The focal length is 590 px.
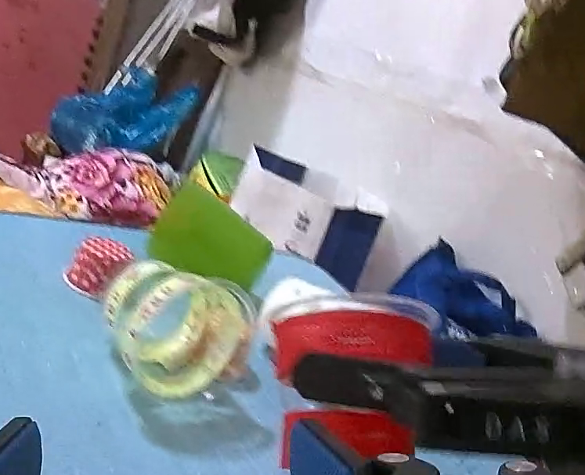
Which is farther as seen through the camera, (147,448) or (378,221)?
(378,221)

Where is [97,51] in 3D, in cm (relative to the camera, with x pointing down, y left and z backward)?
(-91.6, 89.6, -260.4)

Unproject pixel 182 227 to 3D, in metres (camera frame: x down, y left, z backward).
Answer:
(-0.008, 0.079, -0.417)

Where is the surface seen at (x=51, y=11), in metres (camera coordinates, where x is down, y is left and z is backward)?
(-1.075, 1.053, -2.392)

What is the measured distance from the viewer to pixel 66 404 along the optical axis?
254mm

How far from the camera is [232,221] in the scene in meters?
0.429

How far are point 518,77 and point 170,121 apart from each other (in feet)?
3.640

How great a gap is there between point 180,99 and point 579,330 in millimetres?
1224

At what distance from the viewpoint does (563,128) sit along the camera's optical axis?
60.7 cm

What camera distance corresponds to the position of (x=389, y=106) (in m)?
1.101

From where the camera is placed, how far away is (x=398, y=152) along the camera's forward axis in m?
1.070

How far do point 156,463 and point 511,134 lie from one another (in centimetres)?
78.7

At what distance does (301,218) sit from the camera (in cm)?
92.3

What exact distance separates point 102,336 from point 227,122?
133.0cm

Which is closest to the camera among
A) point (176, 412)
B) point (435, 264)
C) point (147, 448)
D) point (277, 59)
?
point (147, 448)

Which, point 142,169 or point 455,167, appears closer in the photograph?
point 455,167

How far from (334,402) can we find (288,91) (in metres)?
1.260

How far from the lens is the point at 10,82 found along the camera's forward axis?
94.09 inches

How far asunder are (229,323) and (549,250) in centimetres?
62.0

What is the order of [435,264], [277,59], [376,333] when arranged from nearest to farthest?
[376,333], [435,264], [277,59]

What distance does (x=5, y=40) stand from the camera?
2.308 metres

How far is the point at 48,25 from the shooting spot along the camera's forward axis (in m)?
2.414

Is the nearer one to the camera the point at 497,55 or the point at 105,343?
the point at 105,343
